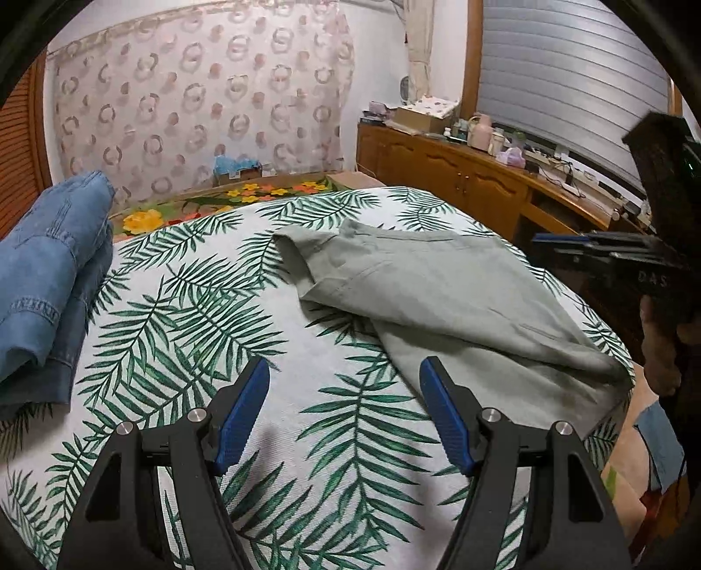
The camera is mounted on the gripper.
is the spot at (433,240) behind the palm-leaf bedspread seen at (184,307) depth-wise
yes
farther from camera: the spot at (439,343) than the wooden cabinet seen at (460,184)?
no
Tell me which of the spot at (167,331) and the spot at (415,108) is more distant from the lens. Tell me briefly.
Probably the spot at (415,108).
